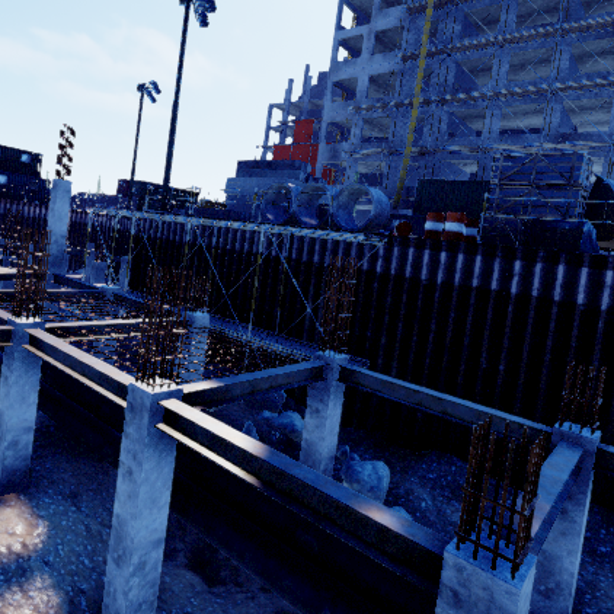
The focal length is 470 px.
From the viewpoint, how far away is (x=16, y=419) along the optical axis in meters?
10.2

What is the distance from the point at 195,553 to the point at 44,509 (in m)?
3.70

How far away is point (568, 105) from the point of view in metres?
34.9

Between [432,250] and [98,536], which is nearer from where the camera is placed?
[98,536]

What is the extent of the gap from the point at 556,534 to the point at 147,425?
6.97m

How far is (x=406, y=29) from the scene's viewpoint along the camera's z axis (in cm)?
3923

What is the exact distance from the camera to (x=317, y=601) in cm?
778

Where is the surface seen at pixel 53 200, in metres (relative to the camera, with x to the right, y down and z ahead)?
(-11.22, -4.76, 19.33)

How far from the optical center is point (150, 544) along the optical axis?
7.52 m

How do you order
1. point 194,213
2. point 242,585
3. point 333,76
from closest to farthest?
point 242,585
point 194,213
point 333,76

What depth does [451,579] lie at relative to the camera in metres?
4.38

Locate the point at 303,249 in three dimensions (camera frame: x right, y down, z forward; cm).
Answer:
(-19, -221, 1709)

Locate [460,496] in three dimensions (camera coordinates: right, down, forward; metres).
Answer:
(3.88, 4.78, 12.89)

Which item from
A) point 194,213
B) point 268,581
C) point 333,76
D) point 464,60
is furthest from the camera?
point 333,76

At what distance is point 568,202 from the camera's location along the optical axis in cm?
1282

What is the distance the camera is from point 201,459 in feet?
32.7

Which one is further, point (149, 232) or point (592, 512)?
point (149, 232)

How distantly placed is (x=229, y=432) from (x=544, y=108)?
36336 millimetres

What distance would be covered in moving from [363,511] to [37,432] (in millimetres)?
11897

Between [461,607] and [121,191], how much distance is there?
216 feet

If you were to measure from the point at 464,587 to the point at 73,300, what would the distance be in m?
14.0

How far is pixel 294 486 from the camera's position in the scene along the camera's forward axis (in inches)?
225

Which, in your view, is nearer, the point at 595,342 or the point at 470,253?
the point at 595,342
